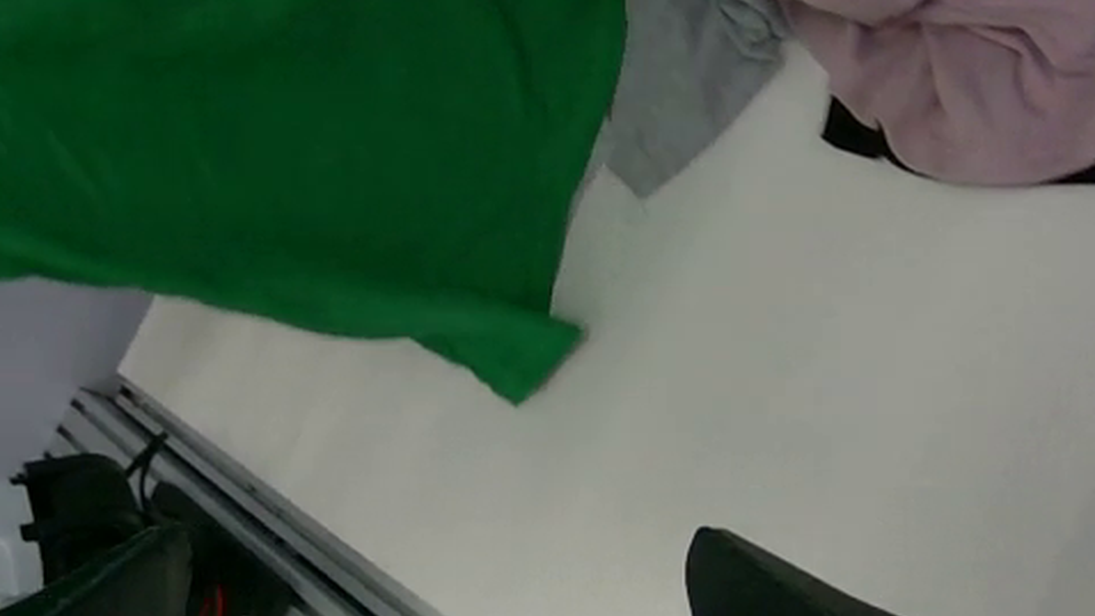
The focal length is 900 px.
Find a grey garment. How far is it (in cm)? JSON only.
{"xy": [704, 42], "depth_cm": 53.4}
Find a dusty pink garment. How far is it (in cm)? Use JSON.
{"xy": [983, 46], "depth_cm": 43.1}
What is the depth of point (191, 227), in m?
0.45
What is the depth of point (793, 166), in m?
0.49
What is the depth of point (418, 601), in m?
0.56
